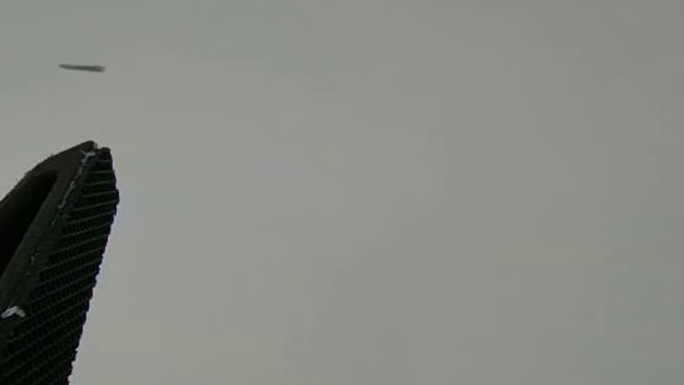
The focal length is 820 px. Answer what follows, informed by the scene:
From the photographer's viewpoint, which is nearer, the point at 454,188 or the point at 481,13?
the point at 454,188

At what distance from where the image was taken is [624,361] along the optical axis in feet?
0.92

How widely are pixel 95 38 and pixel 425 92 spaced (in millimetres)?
178

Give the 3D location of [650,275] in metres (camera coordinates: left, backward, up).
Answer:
(-0.117, -0.309, -0.031)

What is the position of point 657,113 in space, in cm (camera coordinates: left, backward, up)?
(-14.8, -38.2, 3.7)

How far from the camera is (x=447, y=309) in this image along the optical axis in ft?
0.97

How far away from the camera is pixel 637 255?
316 mm

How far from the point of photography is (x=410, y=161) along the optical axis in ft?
1.17

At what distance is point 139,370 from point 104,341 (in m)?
0.02

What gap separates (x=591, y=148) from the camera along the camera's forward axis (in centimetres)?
36.3

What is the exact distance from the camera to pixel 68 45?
16.76 inches

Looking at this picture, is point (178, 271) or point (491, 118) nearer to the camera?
point (178, 271)

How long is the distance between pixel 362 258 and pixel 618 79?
0.17m

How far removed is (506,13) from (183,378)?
277mm

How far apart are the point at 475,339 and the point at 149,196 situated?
0.15 metres

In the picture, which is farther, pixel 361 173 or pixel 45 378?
pixel 361 173

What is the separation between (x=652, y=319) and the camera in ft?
0.96

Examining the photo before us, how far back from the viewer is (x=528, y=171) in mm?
352

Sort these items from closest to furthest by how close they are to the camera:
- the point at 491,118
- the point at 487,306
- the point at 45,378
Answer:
the point at 45,378
the point at 487,306
the point at 491,118

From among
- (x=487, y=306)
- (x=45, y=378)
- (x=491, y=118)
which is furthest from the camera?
(x=491, y=118)

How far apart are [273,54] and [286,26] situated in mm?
26

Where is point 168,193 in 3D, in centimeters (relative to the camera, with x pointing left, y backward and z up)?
(7.3, -34.3, -0.1)

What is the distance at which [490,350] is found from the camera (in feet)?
0.93
